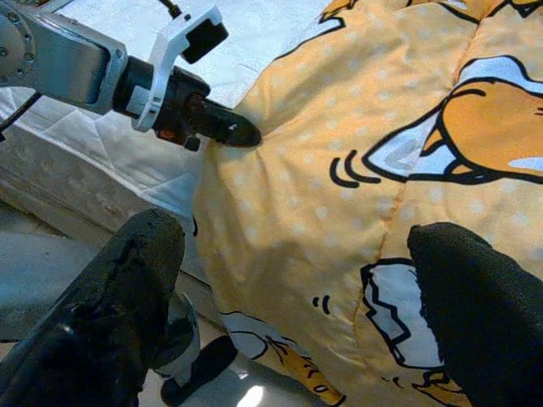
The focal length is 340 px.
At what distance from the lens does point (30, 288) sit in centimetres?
29.2

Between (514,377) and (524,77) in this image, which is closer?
(514,377)

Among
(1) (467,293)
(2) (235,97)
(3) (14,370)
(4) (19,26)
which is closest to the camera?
(3) (14,370)

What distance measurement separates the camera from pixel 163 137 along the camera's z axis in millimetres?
297

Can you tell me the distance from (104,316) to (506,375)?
0.076 metres

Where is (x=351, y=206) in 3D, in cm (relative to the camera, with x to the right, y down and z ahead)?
(6.7, 0.6, 28.2)

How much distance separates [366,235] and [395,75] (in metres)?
0.160

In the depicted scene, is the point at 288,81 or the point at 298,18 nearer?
the point at 288,81

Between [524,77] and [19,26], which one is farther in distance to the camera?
[524,77]

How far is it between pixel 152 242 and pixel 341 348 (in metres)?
0.339

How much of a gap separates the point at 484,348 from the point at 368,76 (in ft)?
1.004

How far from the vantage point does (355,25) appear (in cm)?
35.2

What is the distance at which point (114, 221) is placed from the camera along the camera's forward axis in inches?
24.80

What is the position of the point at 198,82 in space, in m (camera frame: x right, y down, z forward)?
(-0.061, -0.100, 0.291)

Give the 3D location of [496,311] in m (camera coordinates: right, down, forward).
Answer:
(0.045, 0.022, 0.067)

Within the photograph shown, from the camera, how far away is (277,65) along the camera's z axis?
356 mm

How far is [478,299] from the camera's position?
0.072m

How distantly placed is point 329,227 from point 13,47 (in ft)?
0.844

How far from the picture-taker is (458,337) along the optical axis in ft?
0.260

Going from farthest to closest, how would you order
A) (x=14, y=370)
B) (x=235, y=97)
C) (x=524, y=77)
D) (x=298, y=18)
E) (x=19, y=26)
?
(x=298, y=18), (x=235, y=97), (x=524, y=77), (x=19, y=26), (x=14, y=370)

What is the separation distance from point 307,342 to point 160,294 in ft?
1.170

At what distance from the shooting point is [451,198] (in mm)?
256

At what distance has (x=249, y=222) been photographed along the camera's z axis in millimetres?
334
